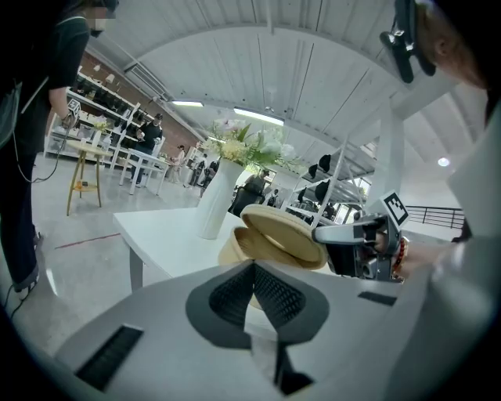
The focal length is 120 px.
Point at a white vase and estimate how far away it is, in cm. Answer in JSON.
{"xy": [214, 204], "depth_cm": 31.5}
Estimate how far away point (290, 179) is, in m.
4.107
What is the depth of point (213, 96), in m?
2.559
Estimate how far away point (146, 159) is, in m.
1.785
